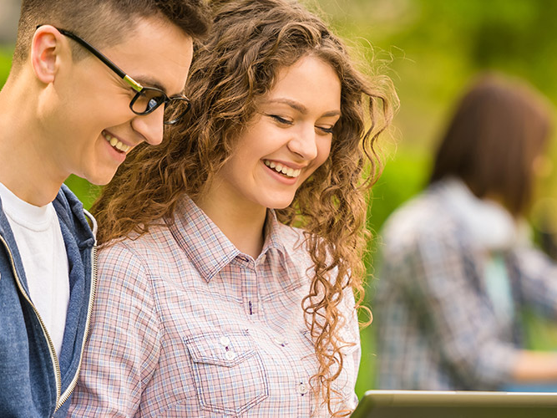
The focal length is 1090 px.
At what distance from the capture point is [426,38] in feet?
53.9

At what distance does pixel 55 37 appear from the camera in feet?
6.38

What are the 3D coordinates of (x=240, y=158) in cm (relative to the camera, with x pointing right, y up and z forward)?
(-8, 11, 240)

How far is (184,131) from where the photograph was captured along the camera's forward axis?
8.02 ft

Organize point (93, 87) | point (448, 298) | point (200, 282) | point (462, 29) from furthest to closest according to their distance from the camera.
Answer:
1. point (462, 29)
2. point (448, 298)
3. point (200, 282)
4. point (93, 87)

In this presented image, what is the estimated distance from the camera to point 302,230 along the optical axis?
2.64m

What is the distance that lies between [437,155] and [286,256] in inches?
79.0

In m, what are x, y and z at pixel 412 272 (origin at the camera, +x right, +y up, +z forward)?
(0.51, -0.24, 4.10)

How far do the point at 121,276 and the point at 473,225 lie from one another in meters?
2.12

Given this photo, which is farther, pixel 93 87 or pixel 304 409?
pixel 304 409

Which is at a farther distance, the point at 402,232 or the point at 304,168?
the point at 402,232

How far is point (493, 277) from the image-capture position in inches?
171

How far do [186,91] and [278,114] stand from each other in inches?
8.6

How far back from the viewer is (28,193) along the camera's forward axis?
2011 mm

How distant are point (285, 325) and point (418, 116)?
24.9 meters

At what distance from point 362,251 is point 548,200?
22221 mm

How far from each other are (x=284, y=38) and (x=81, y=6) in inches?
22.8

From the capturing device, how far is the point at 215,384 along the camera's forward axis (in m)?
2.25

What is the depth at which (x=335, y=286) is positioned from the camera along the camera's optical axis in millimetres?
2501

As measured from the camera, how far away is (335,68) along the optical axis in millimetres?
2450

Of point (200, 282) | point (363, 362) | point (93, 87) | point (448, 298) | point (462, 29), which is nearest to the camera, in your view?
point (93, 87)

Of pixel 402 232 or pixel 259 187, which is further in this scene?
pixel 402 232

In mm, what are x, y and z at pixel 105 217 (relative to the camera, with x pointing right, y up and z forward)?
(-379, -19, 2421)
